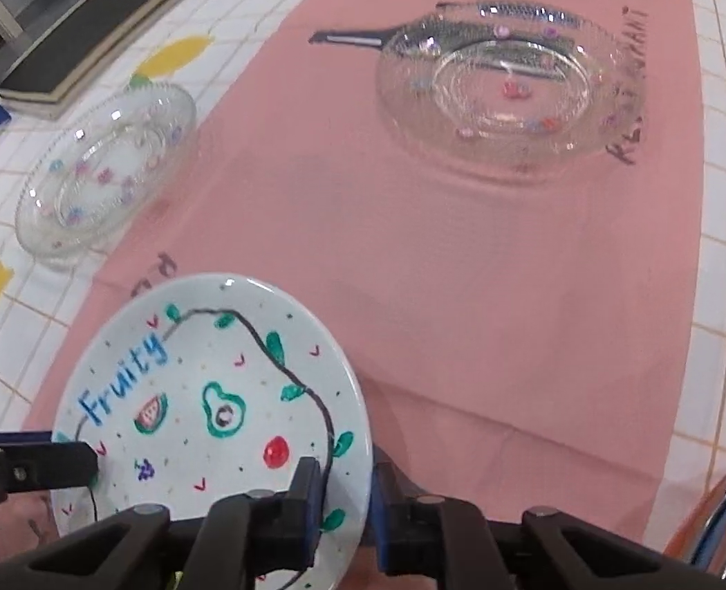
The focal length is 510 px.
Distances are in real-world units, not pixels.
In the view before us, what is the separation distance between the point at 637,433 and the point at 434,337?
90mm

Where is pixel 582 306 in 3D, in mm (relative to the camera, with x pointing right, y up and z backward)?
(91, -3, -202)

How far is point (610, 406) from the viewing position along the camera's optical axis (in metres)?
0.18

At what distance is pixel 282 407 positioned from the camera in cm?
16.5

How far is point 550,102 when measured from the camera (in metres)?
0.26

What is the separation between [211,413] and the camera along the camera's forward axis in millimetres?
174

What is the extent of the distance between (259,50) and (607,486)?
13.74 inches

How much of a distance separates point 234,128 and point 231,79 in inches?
2.26

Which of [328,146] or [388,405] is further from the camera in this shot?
[328,146]

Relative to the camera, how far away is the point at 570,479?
6.70 inches

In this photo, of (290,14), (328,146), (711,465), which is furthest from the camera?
(290,14)

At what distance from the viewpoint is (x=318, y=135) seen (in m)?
0.28

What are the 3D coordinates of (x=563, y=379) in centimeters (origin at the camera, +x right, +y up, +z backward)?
(7.8, -3.1, -18.9)

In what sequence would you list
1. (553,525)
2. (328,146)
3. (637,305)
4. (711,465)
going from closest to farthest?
1. (553,525)
2. (711,465)
3. (637,305)
4. (328,146)

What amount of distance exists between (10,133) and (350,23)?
345 mm

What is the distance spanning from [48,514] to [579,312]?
0.876 feet

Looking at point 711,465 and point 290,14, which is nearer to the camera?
point 711,465

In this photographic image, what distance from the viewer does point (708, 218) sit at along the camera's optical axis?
20.8 cm

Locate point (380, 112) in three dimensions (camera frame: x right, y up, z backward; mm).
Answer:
(10, 104, -282)

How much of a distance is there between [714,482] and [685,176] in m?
0.15

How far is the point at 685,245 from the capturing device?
8.04 inches

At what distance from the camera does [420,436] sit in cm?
19.1

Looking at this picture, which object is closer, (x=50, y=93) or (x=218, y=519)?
(x=218, y=519)
